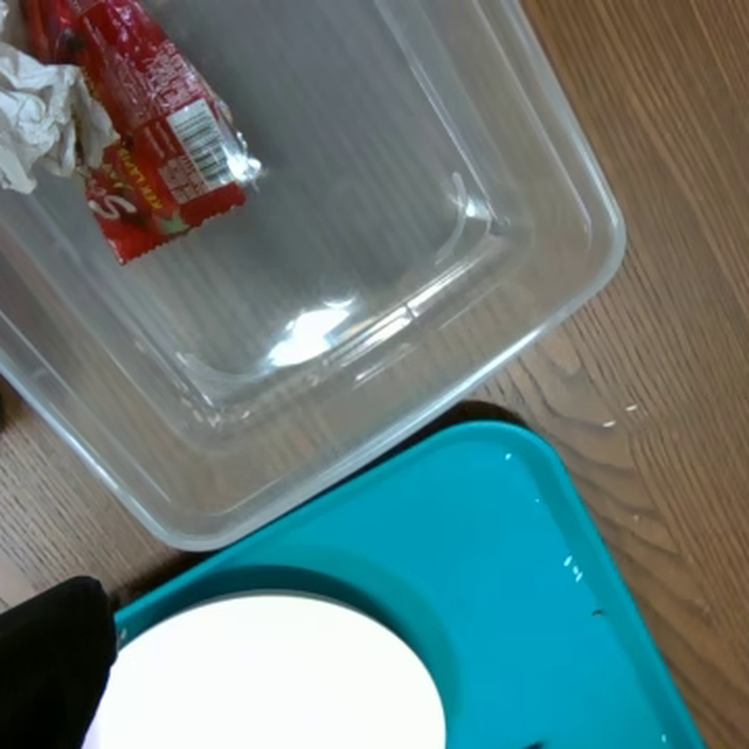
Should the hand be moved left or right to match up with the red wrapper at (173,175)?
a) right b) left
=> b
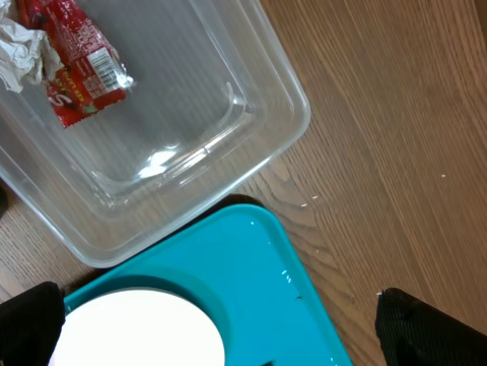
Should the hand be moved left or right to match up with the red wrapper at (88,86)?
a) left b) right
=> a
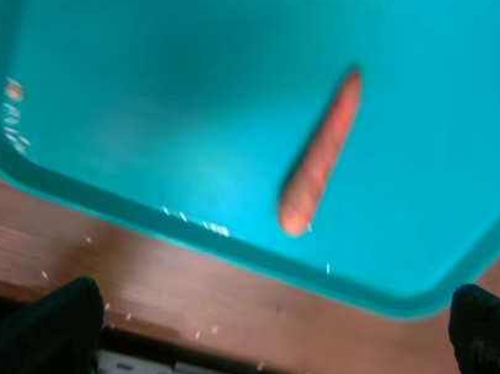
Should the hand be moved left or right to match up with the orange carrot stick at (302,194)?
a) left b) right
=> b
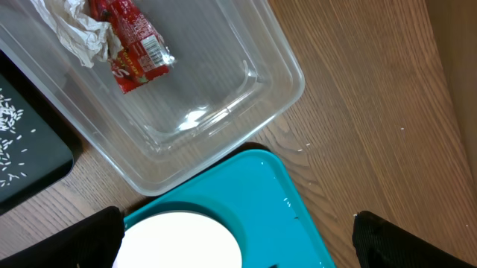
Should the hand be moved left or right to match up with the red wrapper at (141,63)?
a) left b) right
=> a
